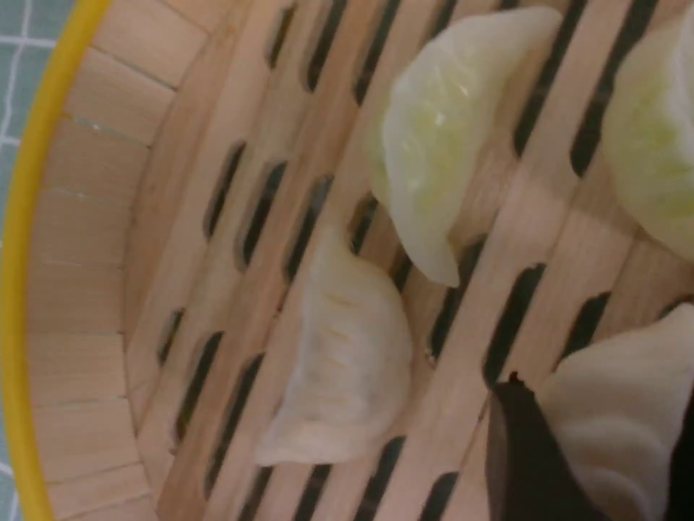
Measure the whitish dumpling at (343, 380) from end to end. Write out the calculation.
Real span ≈ 4.9 cm
Edge pixels: (320, 463), (377, 267)
Apparent span = √((377 - 320)² + (463 - 267)²) = 204 px
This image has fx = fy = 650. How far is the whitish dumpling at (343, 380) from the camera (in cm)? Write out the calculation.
Distance from the camera = focal length × real span / apparent span = 650 × 4.9 / 204 = 15.6 cm
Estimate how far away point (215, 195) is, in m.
0.180
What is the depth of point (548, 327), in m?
0.142
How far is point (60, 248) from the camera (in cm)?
16.6
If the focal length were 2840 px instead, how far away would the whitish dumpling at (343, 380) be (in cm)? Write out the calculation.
Distance from the camera = focal length × real span / apparent span = 2840 × 4.9 / 204 = 68.2 cm
